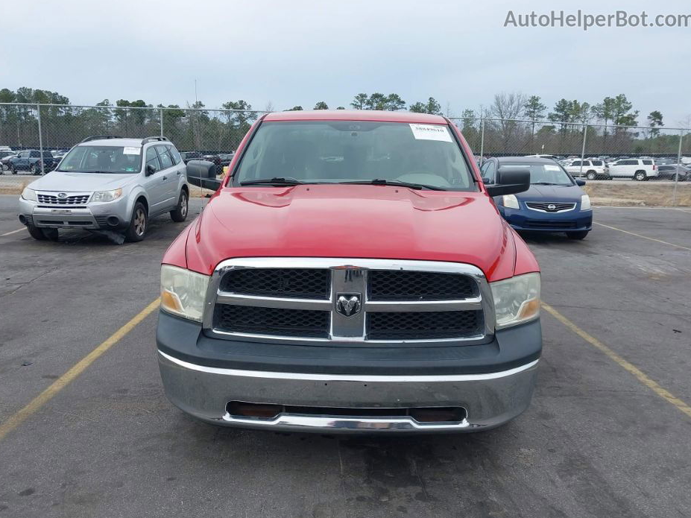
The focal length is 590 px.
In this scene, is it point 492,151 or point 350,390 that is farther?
point 492,151

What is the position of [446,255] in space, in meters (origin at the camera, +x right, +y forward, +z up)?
(0.49, 2.88, 0.02)

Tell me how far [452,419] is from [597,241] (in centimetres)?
986

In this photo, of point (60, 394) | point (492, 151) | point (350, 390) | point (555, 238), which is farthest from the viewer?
point (492, 151)

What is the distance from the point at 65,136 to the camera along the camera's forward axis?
20.9 metres

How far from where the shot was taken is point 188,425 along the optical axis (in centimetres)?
360

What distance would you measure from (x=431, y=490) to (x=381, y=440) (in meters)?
0.57

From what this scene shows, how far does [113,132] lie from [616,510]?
21418 mm

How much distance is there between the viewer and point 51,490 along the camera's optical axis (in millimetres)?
2894

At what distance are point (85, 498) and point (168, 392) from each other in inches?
24.4

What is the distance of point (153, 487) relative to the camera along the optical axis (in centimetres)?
293

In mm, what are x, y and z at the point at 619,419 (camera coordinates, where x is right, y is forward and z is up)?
(1770, 3808, -1040)

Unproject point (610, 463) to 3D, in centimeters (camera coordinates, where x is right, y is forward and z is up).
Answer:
(147, 327, -114)

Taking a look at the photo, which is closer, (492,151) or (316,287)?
(316,287)

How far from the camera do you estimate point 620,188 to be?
30.3m

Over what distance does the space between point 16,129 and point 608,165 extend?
34274 mm

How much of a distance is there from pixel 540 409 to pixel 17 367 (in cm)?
386

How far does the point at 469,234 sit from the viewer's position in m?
3.12

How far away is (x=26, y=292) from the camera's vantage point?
22.4 feet

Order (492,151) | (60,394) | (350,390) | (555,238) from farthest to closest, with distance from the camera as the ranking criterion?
(492,151) > (555,238) > (60,394) > (350,390)

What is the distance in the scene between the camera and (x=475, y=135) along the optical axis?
2368 cm

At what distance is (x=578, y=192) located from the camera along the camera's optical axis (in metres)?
11.3
